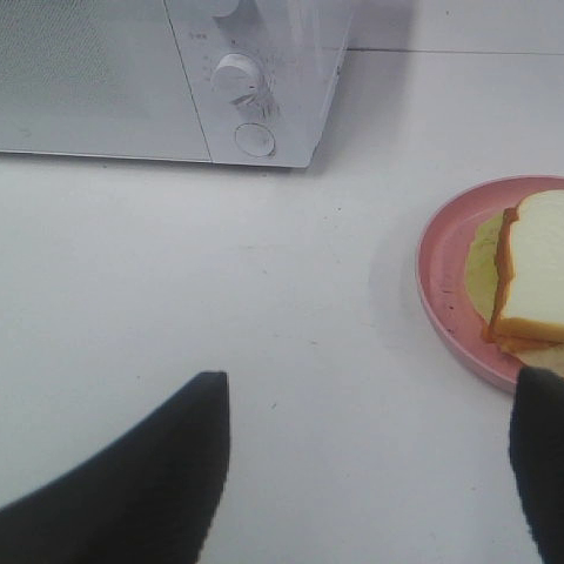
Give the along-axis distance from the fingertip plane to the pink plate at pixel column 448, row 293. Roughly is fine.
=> Around 31 cm.
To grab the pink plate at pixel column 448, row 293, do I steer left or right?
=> Right.
